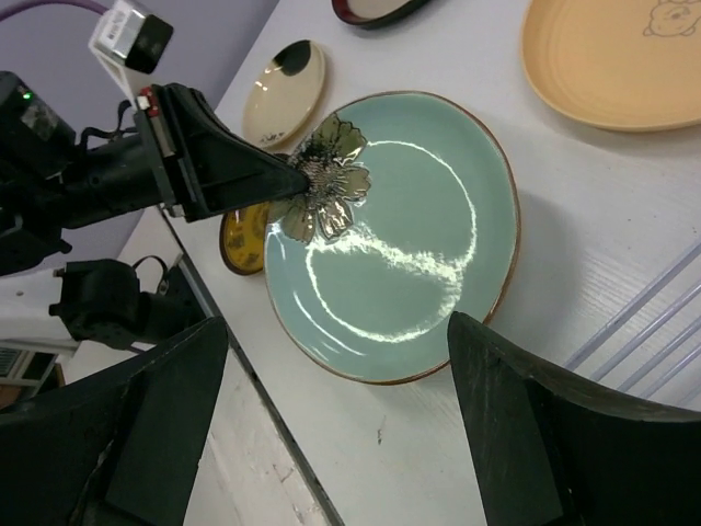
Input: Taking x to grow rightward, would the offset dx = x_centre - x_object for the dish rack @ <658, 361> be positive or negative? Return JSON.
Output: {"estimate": "negative"}
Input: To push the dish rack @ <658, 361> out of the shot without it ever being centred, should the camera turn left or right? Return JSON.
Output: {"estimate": "left"}
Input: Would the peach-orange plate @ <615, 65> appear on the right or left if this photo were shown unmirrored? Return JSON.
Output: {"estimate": "right"}
